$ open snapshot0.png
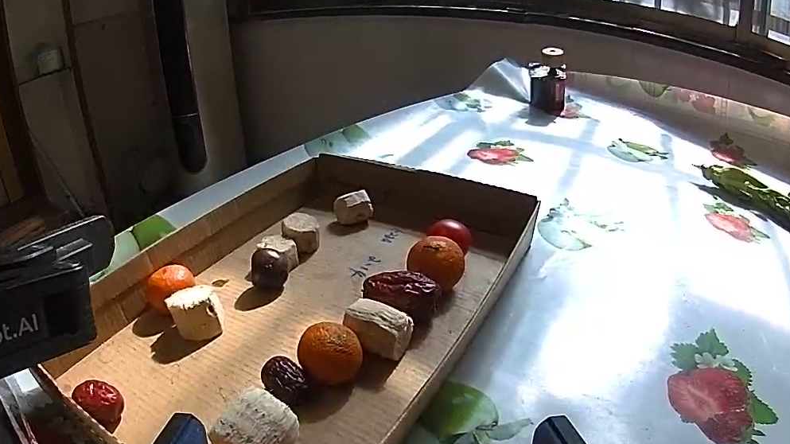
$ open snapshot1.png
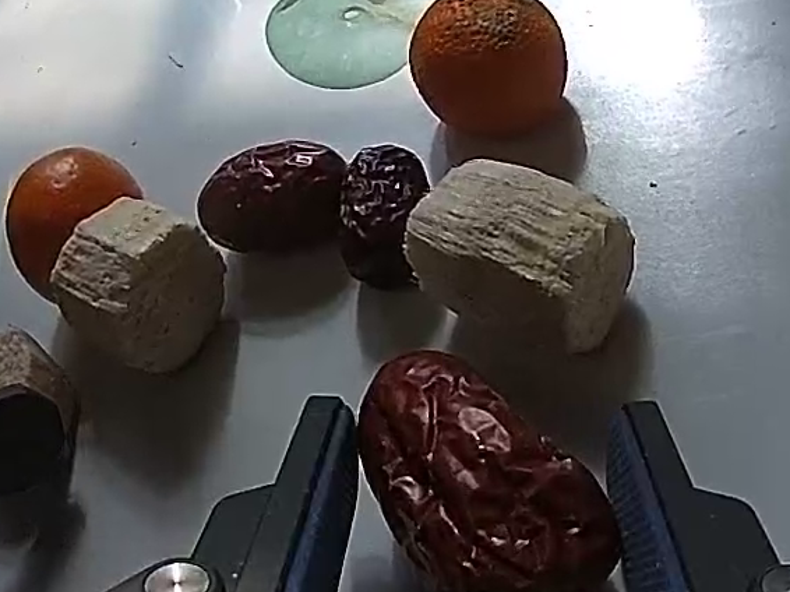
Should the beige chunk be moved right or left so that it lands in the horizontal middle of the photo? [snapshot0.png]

Right.

